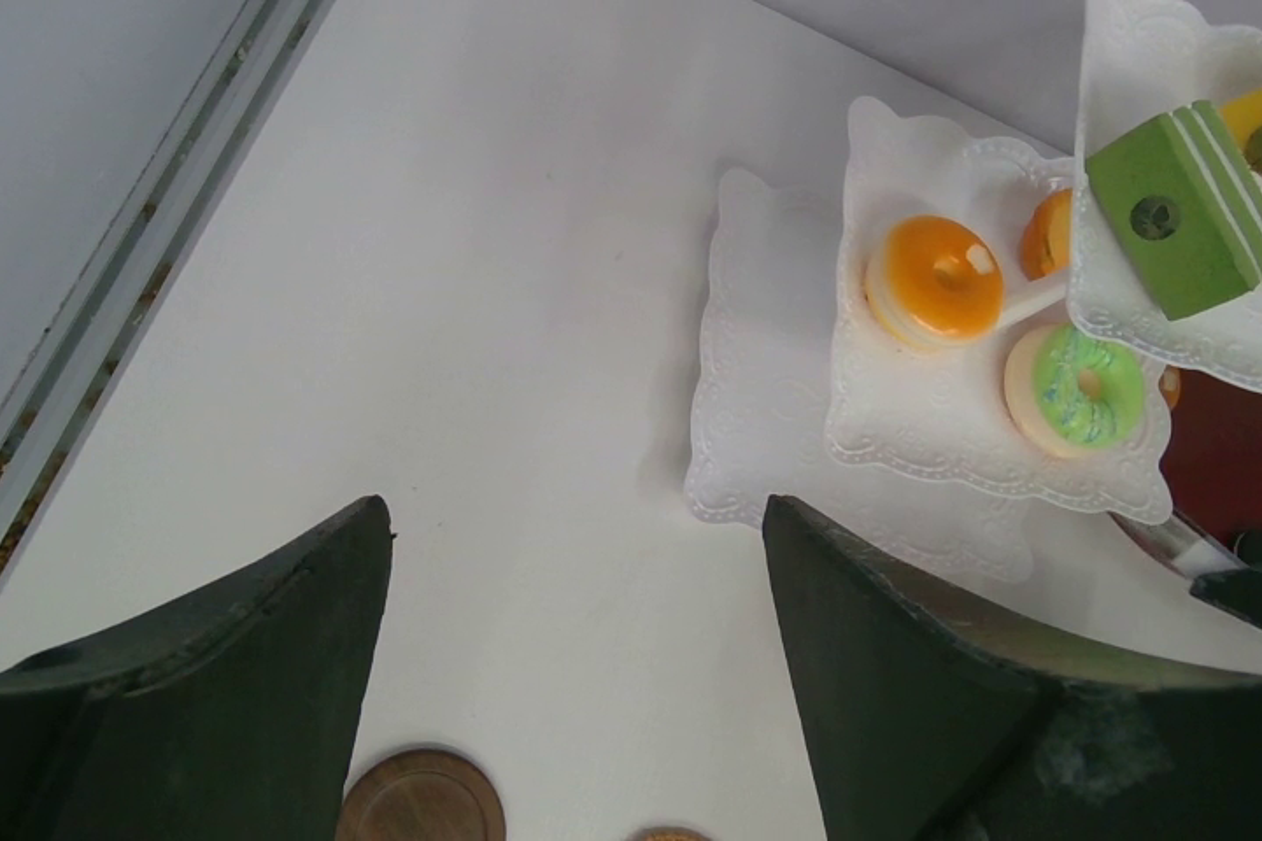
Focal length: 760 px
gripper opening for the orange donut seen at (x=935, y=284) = 7 centimeters.
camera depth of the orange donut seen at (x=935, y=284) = 36 centimeters.
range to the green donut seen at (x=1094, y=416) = 36 centimeters.
